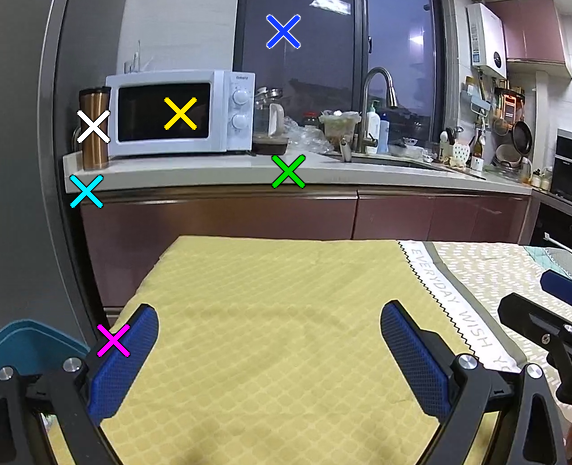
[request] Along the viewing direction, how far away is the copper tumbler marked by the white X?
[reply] 0.491 meters
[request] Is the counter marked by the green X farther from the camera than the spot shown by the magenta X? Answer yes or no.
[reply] yes
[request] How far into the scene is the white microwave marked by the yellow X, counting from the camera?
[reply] 0.694 meters
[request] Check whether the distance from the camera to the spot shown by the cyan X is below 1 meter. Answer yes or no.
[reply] yes
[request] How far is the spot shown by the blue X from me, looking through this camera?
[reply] 1.085 meters
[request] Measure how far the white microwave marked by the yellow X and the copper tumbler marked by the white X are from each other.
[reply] 0.268 meters
